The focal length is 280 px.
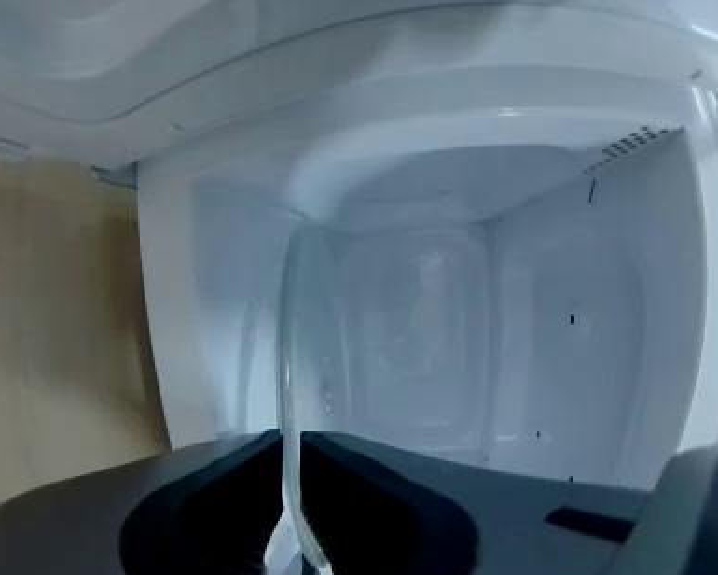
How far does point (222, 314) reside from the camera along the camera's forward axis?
10.6cm

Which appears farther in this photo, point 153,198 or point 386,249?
point 386,249

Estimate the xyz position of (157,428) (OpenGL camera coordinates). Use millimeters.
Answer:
(-97, -72, -107)

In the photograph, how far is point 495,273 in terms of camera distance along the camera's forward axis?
0.993ft

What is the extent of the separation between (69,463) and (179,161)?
12.5 centimetres

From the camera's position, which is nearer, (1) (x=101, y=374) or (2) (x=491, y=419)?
(1) (x=101, y=374)

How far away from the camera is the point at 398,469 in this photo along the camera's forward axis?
7.1 centimetres

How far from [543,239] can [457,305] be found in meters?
0.142

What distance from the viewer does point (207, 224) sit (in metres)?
0.096

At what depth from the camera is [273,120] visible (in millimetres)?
71

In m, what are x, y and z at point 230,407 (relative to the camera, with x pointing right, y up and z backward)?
(-0.054, -0.053, -0.107)

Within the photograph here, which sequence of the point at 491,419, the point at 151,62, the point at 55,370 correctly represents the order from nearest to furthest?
the point at 151,62 → the point at 55,370 → the point at 491,419

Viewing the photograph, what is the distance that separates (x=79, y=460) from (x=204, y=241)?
0.338ft

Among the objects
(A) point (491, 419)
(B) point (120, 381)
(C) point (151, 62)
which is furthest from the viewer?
(A) point (491, 419)

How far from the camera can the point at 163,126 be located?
6.1 centimetres

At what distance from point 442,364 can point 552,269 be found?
0.179 meters

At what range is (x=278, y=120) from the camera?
71mm

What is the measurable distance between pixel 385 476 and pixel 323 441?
0.092ft

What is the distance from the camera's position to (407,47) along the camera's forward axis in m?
0.052

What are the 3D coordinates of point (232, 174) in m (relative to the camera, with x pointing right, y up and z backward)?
(-0.044, 0.041, -0.090)

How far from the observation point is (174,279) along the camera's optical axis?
88 mm

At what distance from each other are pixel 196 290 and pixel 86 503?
2.93 inches

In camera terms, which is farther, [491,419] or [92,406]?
[491,419]
